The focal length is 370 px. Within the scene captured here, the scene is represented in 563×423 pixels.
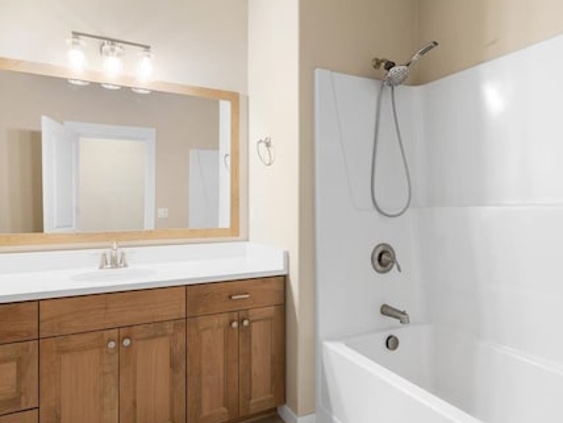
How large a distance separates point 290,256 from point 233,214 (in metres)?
0.62

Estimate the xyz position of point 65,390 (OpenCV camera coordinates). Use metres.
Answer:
(-0.91, 0.75, 1.54)

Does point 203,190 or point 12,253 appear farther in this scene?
point 203,190

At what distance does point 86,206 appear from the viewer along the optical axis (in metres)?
2.10

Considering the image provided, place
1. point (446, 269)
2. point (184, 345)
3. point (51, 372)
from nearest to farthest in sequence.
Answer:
point (51, 372) → point (184, 345) → point (446, 269)

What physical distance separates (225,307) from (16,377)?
2.95 feet

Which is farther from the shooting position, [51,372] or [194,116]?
[194,116]

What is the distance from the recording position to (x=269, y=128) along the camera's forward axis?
2.27m

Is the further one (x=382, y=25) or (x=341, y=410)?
(x=382, y=25)

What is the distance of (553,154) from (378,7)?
126cm

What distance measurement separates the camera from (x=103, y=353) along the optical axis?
1.61 metres

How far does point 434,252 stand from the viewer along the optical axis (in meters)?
2.18

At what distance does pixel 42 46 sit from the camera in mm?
2005

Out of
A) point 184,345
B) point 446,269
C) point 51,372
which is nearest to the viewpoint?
point 51,372

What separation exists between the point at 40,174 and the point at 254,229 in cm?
125

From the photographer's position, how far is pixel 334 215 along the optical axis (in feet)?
6.65

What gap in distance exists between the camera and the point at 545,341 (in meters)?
1.66

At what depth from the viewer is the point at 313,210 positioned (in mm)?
2010

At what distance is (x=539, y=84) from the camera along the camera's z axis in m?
1.71

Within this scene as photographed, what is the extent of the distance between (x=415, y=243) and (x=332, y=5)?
4.69 ft

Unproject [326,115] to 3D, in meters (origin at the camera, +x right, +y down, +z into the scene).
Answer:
(0.24, -0.51, 2.01)

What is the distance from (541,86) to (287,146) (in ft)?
3.95

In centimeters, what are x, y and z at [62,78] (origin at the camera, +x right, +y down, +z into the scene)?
(-121, -73, 204)
